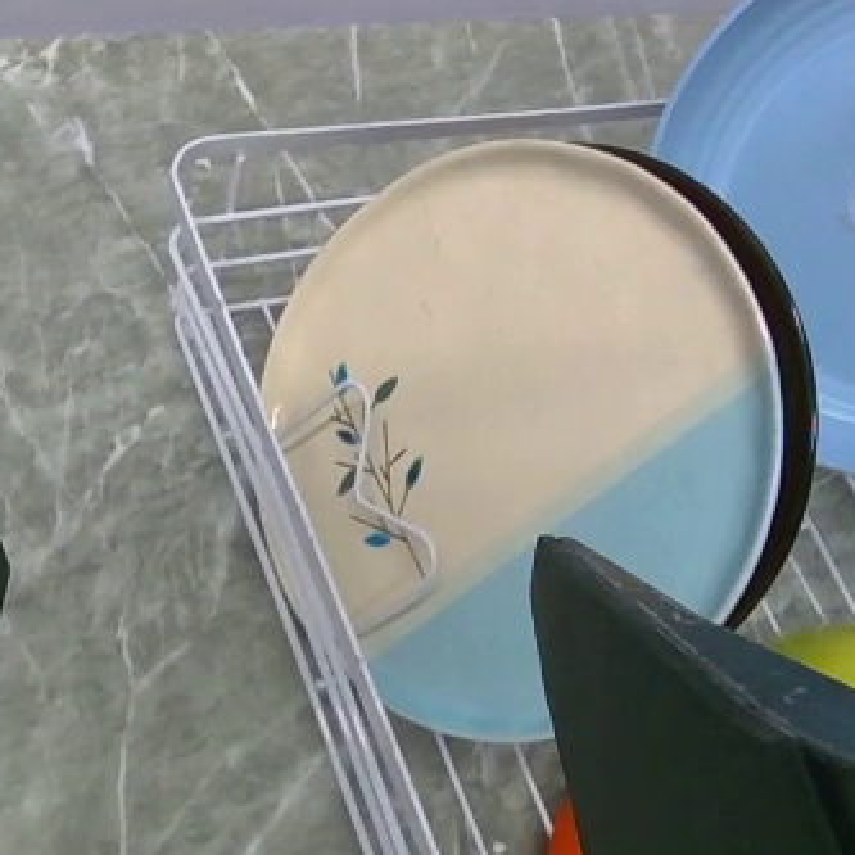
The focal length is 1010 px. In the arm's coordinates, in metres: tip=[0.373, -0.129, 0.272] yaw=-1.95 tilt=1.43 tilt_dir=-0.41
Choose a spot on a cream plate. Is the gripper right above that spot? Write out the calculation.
Cream plate: at (545, 319)
Going straight down, the gripper lands at: (103, 839)
Offset right in the image ≈ 0.118 m
Offset up in the image ≈ 0.150 m
Image right, in the arm's axes = (cos(yaw), sin(yaw)) = (cos(-1.95), sin(-1.95)) = (-0.370, -0.929)
Image up, in the arm's axes = (-sin(yaw), cos(yaw)) = (0.929, -0.370)
Move = offset right × image right + offset up × image up = 0.118 × (-0.370, -0.929) + 0.150 × (0.929, -0.370) = (0.096, -0.165) m
Goal = tip + move = (0.373, -0.129) + (0.096, -0.165) = (0.469, -0.294) m
Distance to move = √(0.096² + (-0.165)²) = 0.191 m
Lined up (within 0.02 m)? 0.191 ≥ 0.02, so no
